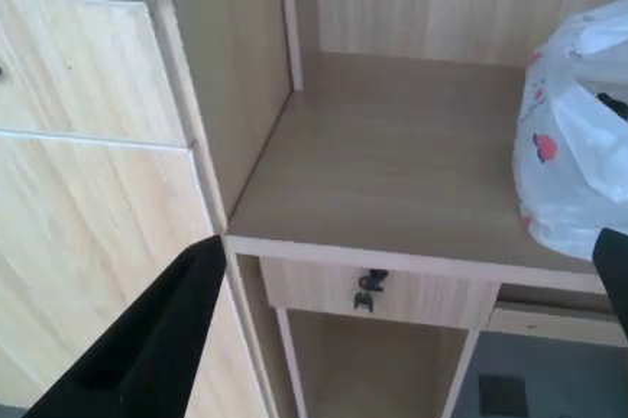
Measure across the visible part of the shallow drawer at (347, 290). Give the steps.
True span ≈ 28.2 cm
Opposite edges: (266, 282), (491, 306)
Span in pixels = √((491 − 266)² + (306 − 282)²) = 226 px
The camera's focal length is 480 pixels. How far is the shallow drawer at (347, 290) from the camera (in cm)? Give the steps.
Depth = focal length × true span / span in pixels = 480 × 28.2 / 226 = 59.9 cm
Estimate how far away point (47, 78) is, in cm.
41.3
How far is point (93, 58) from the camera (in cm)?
39.3
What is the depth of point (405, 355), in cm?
106.0
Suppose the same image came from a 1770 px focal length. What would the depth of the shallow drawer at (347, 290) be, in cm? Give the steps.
Depth = focal length × true span / span in pixels = 1770 × 28.2 / 226 = 220.9 cm
